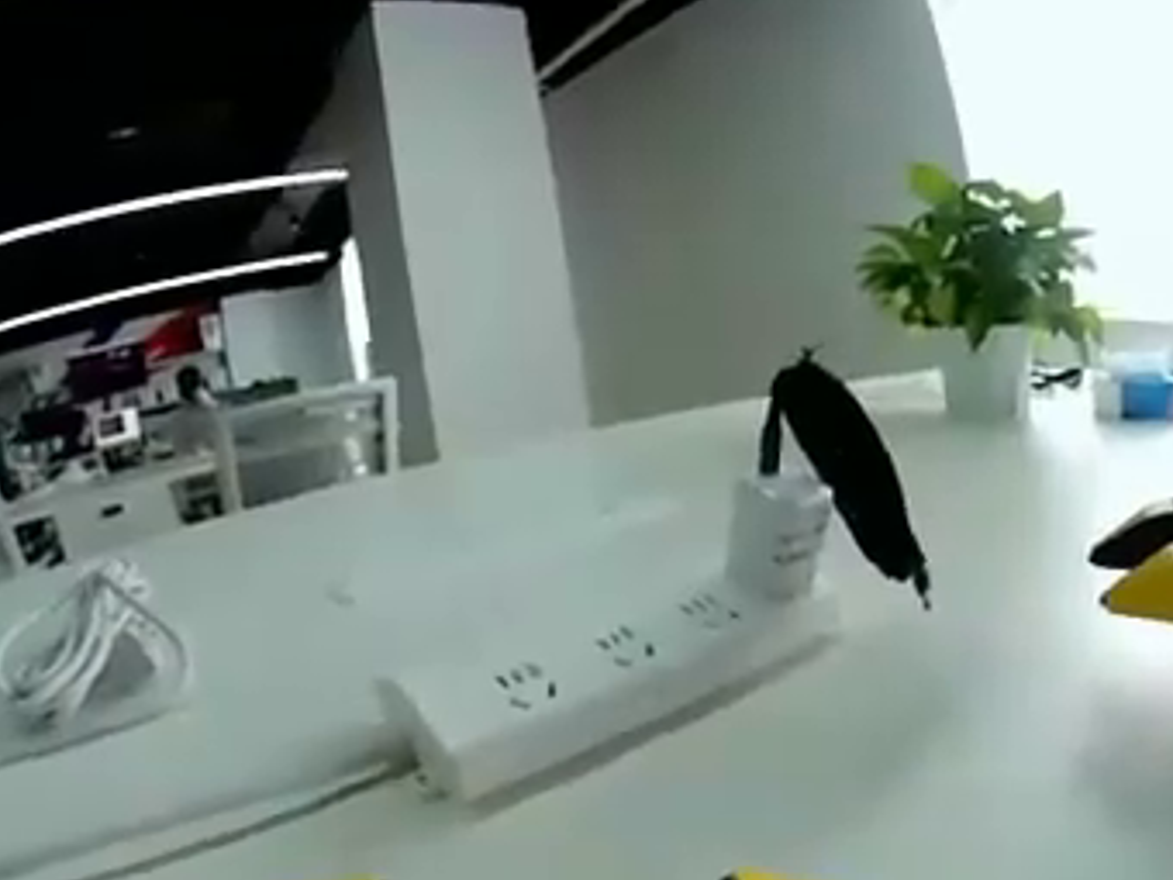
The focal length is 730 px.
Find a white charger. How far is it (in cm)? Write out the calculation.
Position in the image: (781, 533)
Edge pixels: (771, 600), (787, 470)
Apparent size = √((787 − 771)² + (600 − 470)²) = 131 px
True size ≈ 5.7 cm
Depth = focal length × true size ÷ apparent size = 730 × 5.7 ÷ 131 = 31.8 cm
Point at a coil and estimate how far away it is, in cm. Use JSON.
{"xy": [74, 643], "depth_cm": 36.7}
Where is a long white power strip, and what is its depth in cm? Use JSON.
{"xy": [574, 678], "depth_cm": 26.9}
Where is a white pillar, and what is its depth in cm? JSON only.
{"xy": [453, 232], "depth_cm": 307.5}
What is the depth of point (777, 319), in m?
2.842
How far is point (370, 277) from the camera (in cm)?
336.7
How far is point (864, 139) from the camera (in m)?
2.207
